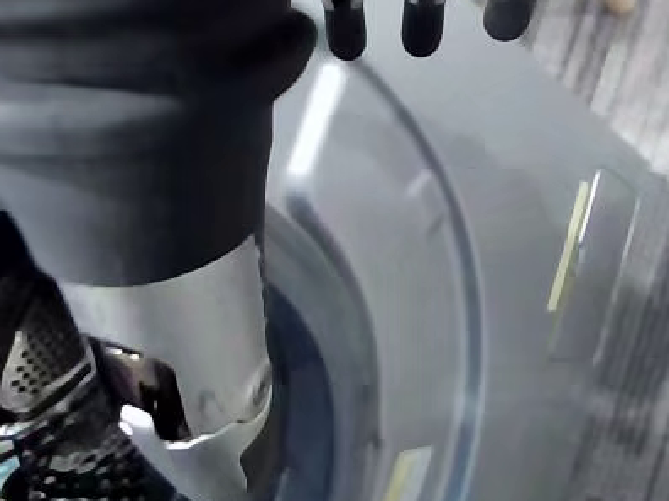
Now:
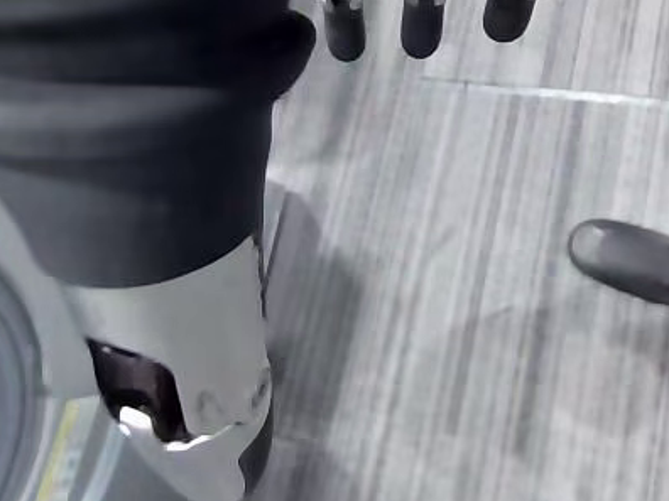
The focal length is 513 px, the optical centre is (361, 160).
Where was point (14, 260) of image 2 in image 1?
[352, 235]
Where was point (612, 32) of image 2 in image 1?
out of view
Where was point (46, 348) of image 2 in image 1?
[381, 373]
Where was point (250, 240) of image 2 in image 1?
on the gripper
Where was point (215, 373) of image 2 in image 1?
on the gripper
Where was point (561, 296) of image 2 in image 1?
out of view
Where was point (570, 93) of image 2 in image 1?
out of view
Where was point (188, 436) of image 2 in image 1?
on the gripper
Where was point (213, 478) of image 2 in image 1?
on the gripper
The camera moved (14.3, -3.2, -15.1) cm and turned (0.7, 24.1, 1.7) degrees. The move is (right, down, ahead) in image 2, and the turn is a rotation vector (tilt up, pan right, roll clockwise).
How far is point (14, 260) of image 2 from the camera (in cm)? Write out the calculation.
In image 1: (352, 235)
Lens distortion: small
Without the rotation = (352, 235) rotated by (-0.7, -24.1, -1.7) degrees = (123, 253)
Shift in x = 123 − 14 = 109 px
Pixels from centre = 123 − 361 = -238 px
Depth = (focal length × move right − pixels from centre × move ahead) / shift = (513 × 14.3 − (-238) × (-15.1)) / 109 = (7335.9 − 3593.8) / 109 = 3742.1 / 109 = 34.3 cm
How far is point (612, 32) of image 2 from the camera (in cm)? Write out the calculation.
In image 1: out of view, so can't triangulate
Estimated depth ≈ 60.3 cm
